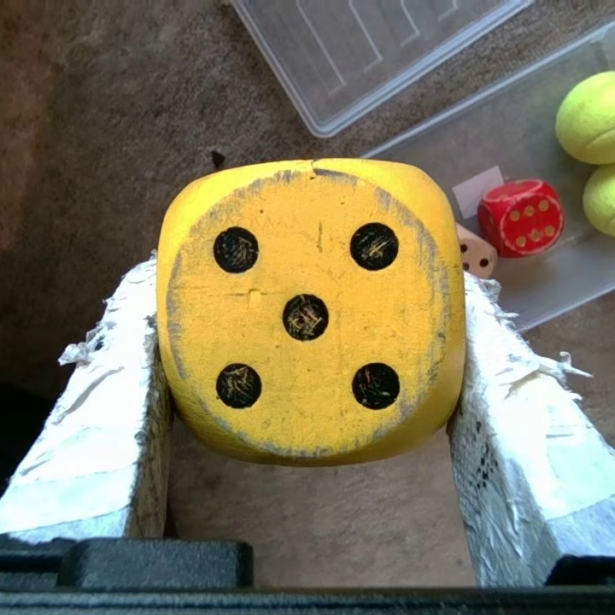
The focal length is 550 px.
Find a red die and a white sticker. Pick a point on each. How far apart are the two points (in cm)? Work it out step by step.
Red die: at (522, 219), depth ≈ 41.7 cm
White sticker: at (469, 190), depth ≈ 45.8 cm
Gap in the image plane ≈ 3.9 cm
Depth gap = 45.8 − 41.7 = 4.1 cm
Straight-line distance = √(gap in the image plane² + depth gap²) = √(3.9² + 4.1²) = 5.7 cm
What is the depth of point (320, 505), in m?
0.57
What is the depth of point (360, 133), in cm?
44.5
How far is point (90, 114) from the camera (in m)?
0.45
